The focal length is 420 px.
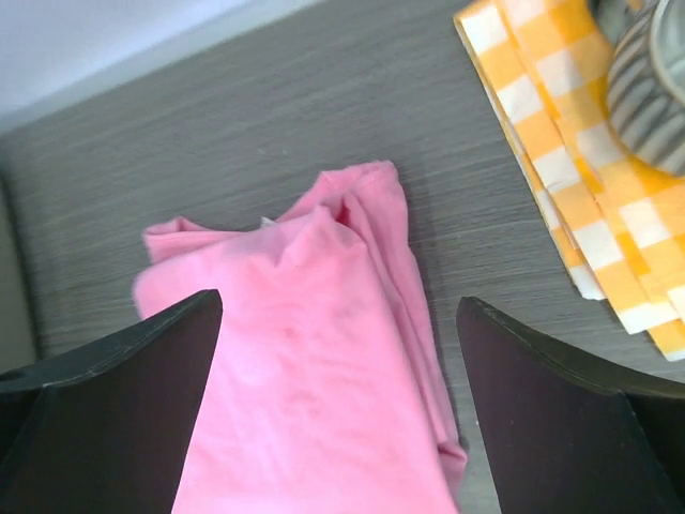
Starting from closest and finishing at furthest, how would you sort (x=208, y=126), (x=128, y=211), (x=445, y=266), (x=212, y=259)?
(x=445, y=266) < (x=212, y=259) < (x=208, y=126) < (x=128, y=211)

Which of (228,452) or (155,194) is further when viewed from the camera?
(155,194)

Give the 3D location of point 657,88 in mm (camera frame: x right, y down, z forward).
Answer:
(133, -71, 176)

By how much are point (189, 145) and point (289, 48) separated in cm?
11.9

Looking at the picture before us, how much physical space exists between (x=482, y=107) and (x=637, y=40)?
0.100m

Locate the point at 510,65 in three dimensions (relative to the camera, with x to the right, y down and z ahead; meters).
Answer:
(0.103, -0.118, 0.258)

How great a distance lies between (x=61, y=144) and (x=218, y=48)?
20.9 centimetres

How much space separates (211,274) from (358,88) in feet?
0.575

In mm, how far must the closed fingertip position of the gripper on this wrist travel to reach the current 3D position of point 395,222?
124

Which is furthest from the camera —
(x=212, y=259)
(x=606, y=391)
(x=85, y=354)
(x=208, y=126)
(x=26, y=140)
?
(x=26, y=140)

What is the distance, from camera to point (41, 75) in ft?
1.397

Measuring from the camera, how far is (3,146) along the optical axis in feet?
1.541

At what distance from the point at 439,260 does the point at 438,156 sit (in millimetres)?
71

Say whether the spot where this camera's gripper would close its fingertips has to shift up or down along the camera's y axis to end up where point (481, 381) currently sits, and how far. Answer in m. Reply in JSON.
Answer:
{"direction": "down", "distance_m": 0.020}

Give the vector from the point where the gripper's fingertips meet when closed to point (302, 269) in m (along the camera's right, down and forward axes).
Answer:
(-0.024, -0.010, 0.117)

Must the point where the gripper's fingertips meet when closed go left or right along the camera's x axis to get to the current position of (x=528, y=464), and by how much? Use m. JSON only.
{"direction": "right", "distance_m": 0.044}

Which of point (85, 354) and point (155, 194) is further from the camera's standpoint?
point (155, 194)

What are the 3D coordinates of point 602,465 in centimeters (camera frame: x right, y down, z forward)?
(4.2, 3.4, 6.8)

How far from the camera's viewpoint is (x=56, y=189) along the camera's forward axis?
0.431m

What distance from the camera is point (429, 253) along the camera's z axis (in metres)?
0.284

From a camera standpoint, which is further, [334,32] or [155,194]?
[155,194]

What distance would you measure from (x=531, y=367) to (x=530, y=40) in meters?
0.236

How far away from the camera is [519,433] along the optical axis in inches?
3.86

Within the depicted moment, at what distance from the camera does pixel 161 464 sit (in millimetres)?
104

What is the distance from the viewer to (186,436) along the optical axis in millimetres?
122

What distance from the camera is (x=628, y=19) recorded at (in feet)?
0.725

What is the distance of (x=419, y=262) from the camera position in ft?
0.937
